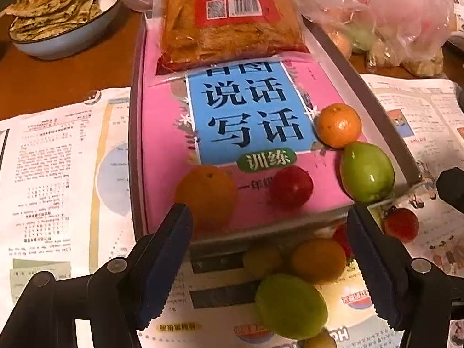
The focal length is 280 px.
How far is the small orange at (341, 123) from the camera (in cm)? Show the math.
Real size ≈ 4.1 cm
Edges: (318, 136), (358, 114)
Size in pixels = √((358 - 318)² + (136 - 114)²) = 46 px
Distance = focal length · real size / size in pixels = 280 · 4.1 / 46 = 25.0 cm
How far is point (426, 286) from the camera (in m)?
0.064
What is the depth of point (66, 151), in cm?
21.6
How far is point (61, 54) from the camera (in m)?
0.284
